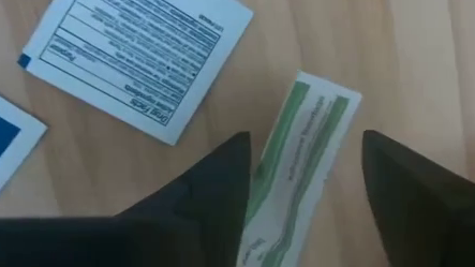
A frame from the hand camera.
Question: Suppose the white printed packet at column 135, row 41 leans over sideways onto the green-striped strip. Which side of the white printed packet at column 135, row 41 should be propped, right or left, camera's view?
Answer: Right

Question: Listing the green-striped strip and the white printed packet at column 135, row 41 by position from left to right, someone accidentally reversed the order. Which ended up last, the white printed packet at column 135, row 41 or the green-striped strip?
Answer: The white printed packet

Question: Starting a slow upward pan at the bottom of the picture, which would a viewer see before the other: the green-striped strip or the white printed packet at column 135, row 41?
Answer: The green-striped strip

